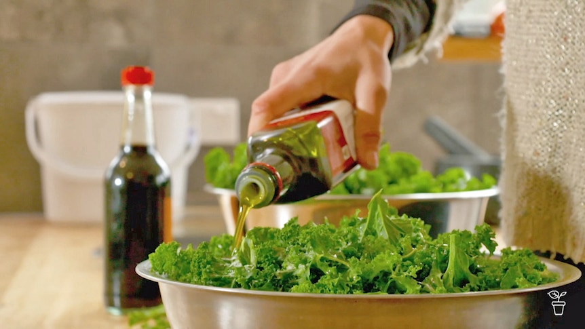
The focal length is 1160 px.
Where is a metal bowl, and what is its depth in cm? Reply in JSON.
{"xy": [347, 205], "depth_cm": 114.9}
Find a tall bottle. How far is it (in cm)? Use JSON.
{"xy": [135, 199], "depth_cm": 111.9}
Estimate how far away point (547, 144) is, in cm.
100.6
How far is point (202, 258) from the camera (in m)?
0.871
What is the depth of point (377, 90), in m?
1.056
